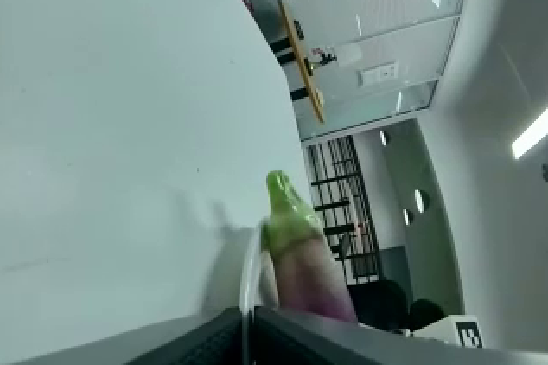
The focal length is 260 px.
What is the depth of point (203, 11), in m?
0.189
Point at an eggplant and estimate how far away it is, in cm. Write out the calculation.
Location: (306, 274)
Edges: (271, 261), (327, 242)
Size in pixels = sqrt((327 - 271)^2 + (261 - 242)^2) = 59 px
True size ≈ 3.0 cm
Depth = focal length * true size / size in pixels = 260 * 3.0 / 59 = 13.2 cm
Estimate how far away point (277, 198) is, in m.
0.136
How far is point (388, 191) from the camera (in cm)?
413.5
